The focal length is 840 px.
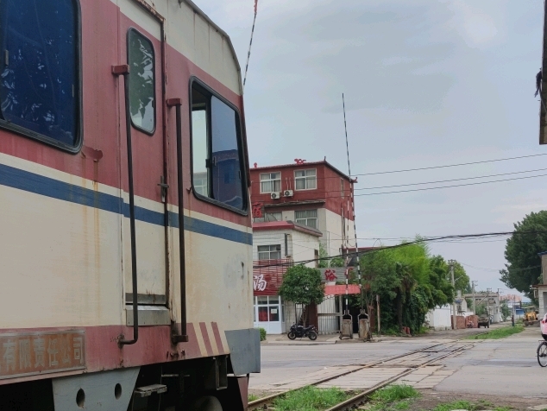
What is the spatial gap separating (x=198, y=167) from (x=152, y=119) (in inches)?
31.9

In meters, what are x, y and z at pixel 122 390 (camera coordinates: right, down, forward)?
(-0.85, 1.04, 4.65)

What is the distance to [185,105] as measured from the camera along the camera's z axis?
19.3ft

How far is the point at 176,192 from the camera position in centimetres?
560

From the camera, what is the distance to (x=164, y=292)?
5.27 m

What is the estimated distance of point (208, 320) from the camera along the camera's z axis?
237 inches

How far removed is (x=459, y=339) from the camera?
45338 mm

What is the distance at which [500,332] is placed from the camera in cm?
5719

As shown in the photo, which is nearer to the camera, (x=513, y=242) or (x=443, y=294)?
(x=443, y=294)

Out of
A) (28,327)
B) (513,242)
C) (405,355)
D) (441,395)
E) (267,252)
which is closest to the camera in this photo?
(28,327)

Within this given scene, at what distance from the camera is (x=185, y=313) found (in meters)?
5.54

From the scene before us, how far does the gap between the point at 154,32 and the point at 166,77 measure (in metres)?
0.30

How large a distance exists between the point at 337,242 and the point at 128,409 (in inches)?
1987

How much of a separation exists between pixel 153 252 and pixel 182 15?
1.86 m

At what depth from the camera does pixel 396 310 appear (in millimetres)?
51020

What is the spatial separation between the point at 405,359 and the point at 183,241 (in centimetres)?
2172

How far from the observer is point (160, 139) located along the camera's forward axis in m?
5.42

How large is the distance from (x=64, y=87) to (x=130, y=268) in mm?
1095

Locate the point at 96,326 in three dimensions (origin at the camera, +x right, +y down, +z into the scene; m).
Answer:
(-0.93, 0.63, 4.34)

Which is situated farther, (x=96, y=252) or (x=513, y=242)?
(x=513, y=242)

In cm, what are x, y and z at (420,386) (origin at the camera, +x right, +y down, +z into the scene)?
(296, 366, 1703)

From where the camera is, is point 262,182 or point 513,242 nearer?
point 262,182

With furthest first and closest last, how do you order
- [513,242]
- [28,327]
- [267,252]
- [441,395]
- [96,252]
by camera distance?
[513,242], [267,252], [441,395], [96,252], [28,327]
